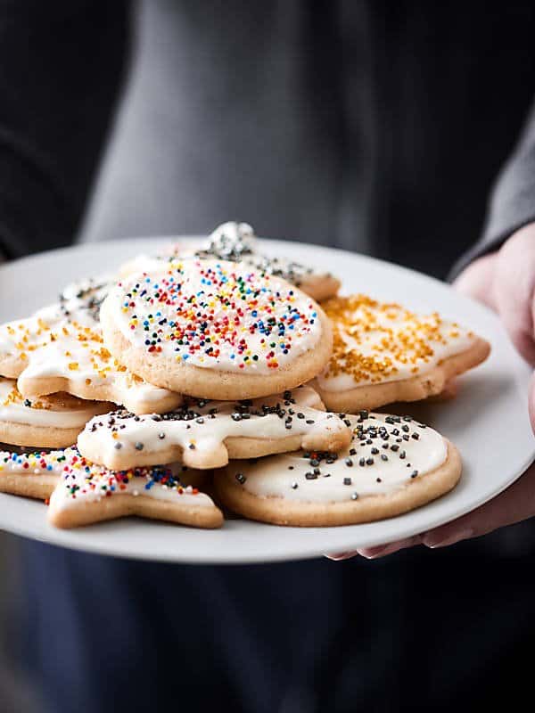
distance camera to the sugar cookie at (214, 432): 411 millimeters
the sugar cookie at (214, 432) overall length: 87 millimeters
